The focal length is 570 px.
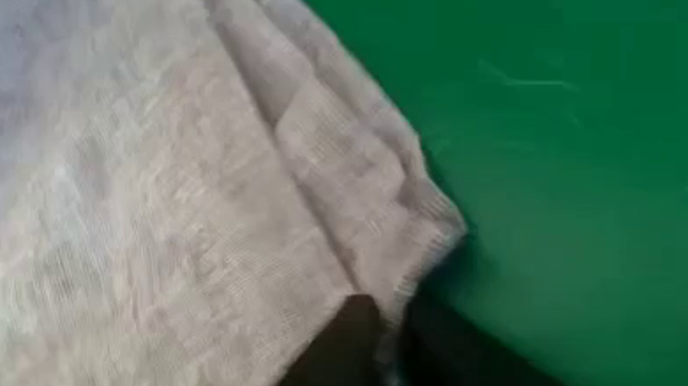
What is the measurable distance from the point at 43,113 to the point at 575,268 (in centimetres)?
15.4

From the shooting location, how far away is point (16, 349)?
0.482 feet

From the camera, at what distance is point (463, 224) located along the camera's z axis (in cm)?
10.7

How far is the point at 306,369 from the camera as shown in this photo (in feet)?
0.233

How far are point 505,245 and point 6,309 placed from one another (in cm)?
13.3

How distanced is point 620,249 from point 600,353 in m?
0.018

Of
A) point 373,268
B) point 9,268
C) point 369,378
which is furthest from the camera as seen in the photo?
point 9,268

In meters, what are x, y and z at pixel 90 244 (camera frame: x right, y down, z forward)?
(-0.065, 0.013, 0.145)

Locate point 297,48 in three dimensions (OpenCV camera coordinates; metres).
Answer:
(-0.011, -0.034, 0.137)

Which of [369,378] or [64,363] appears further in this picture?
[64,363]

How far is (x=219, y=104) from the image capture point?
13.8 cm

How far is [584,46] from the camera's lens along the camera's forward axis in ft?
0.358

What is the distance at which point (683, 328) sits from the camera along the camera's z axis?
0.088 m

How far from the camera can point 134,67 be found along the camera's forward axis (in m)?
0.156

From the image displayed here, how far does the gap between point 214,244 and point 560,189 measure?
73 millimetres

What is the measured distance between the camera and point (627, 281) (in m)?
0.093

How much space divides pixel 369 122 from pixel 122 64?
7.8 cm

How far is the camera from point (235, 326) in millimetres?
119

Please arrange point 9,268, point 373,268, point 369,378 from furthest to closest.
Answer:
point 9,268 > point 373,268 > point 369,378

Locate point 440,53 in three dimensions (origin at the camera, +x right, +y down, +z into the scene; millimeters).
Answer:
(20, -29, 123)

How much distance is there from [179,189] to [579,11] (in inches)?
3.70

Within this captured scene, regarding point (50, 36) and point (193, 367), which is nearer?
point (193, 367)
